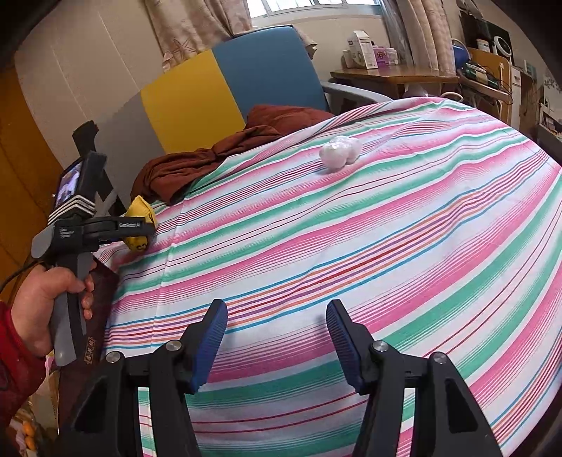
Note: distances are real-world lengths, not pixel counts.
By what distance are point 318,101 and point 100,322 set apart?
1001 millimetres

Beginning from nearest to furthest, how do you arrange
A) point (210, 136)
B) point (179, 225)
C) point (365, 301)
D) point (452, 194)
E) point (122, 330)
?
point (365, 301), point (452, 194), point (122, 330), point (179, 225), point (210, 136)

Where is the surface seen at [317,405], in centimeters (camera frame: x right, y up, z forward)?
(2.5, -9.6, 10.2)

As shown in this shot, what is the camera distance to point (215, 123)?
772 millimetres

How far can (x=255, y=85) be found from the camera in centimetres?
70.4

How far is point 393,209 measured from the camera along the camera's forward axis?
186 mm

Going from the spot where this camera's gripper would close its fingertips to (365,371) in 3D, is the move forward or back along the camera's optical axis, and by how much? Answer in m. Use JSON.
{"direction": "back", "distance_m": 0.065}

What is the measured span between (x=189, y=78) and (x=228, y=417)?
3.400ft

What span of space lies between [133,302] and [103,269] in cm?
8.6

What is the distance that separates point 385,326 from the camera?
0.401ft

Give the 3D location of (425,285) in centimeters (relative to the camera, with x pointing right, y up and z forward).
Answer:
(10.8, -2.9, 12.8)

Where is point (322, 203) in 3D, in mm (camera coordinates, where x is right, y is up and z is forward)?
(50, 45, 223)

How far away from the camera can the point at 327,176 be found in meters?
0.26

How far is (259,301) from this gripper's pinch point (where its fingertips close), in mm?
44

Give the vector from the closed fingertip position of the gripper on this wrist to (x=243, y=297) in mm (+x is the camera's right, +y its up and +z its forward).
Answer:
(-28, -7, 47)

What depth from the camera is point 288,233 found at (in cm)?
21.1

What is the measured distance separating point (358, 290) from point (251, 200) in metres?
0.18

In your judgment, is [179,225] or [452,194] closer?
[452,194]

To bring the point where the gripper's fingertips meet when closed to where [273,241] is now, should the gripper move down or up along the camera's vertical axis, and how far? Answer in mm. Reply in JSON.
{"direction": "up", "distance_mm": 40}

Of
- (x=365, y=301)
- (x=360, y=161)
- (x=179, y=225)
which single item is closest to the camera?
(x=365, y=301)

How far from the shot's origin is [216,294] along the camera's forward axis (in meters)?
0.19

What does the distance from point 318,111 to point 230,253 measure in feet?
1.79

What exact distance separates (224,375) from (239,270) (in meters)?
0.10

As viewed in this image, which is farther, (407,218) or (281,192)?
(281,192)

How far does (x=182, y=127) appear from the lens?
0.76 meters

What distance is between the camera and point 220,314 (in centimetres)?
11.0
